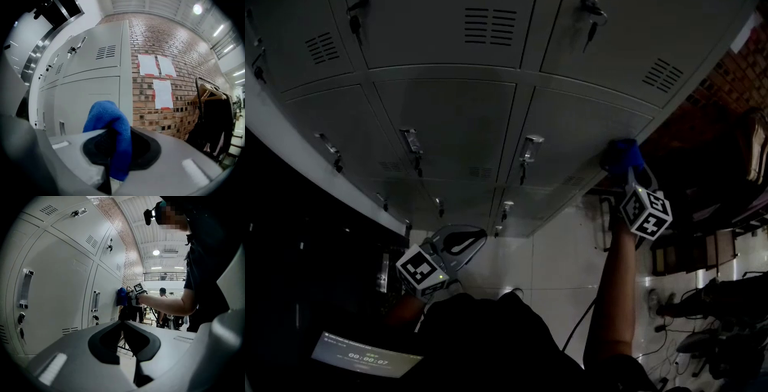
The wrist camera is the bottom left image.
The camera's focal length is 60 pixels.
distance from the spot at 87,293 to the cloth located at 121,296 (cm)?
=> It's about 25.0 centimeters.
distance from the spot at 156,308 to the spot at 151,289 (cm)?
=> It's about 489.5 centimeters.
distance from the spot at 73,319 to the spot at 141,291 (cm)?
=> It's about 39.1 centimeters.
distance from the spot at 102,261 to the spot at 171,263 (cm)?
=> It's about 581.9 centimeters.
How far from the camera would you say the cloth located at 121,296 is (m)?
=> 0.431 meters from the camera.
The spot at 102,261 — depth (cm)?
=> Roughly 30.2 centimeters.
